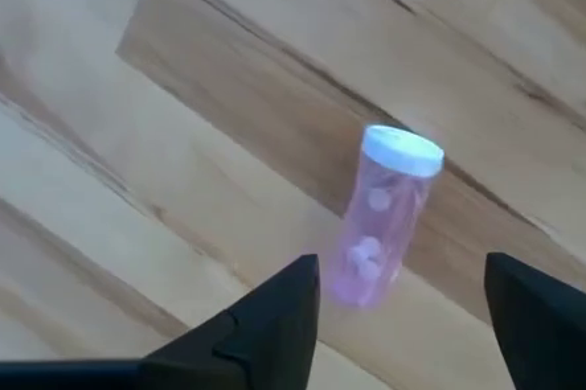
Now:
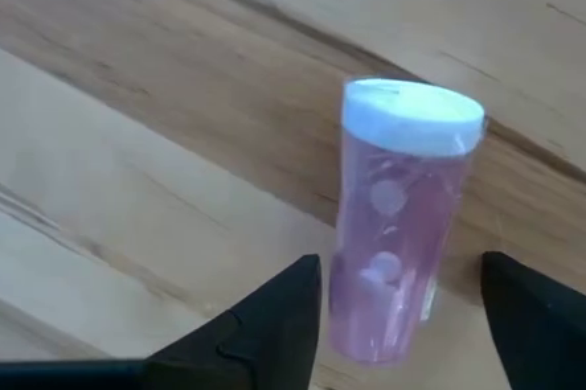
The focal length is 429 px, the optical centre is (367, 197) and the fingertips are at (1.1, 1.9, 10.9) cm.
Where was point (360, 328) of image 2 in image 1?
[349, 285]
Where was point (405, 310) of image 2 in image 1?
[380, 278]
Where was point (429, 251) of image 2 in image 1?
[400, 240]
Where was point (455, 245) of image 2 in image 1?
[417, 237]
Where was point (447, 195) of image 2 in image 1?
[416, 203]
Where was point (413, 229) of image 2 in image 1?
[392, 223]
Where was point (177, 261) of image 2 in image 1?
[221, 230]
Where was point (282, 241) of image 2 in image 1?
[299, 223]
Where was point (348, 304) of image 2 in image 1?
[343, 267]
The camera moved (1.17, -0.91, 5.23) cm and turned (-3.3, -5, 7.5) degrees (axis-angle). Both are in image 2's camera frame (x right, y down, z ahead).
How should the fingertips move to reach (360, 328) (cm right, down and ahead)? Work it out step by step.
Same point in image 1: (349, 285)
Lens distortion: small
Corrected for the turn = (349, 285) rotated by (3.3, 5, -7.5) degrees = (396, 259)
Disparity in y = 259 - 328 = -69 px
Pixels from centre = 259 - 197 = 62 px
Depth = (focal length * move down - pixels from centre * move ahead) / disparity = (429 * (-0.91) - 62 * 5.23) / (-69) = (-390.39 - 324.26) / (-69) = -714.65 / (-69) = 10.4 cm
Right of the camera = (x - centre x) * depth / focal length = (360 - 367) * 10.4 / 429 = -0.2 cm
Down from the camera = (y - centre y) * depth / focal length = (328 - 197) * 10.4 / 429 = 3.2 cm
From the fingertips = (right, down, depth) - fingertips = (-0.2, 3.2, 10.4) - (1.1, 1.9, 10.9) = (-1.3, 1.3, -0.5) cm
Would the fingertips close on that exact spot? maybe
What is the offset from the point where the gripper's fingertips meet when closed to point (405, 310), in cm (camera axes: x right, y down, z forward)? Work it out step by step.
Same point in image 1: (380, 278)
Lens distortion: small
Corrected for the turn = (380, 278) rotated by (3.3, 5, -7.5) degrees = (426, 248)
Disparity in y = 248 - 310 = -62 px
Pixels from centre = 248 - 197 = 51 px
Depth = (focal length * move down - pixels from centre * move ahead) / disparity = (429 * (-0.91) - 51 * 5.23) / (-62) = (-390.39 - 266.73) / (-62) = -657.12 / (-62) = 10.6 cm
Right of the camera = (x - centre x) * depth / focal length = (405 - 367) * 10.6 / 429 = 0.9 cm
Down from the camera = (y - centre y) * depth / focal length = (310 - 197) * 10.6 / 429 = 2.8 cm
From the fingertips = (right, down, depth) - fingertips = (0.9, 2.8, 10.6) - (1.1, 1.9, 10.9) = (-0.2, 0.9, -0.3) cm
Would the fingertips close on that exact spot? yes
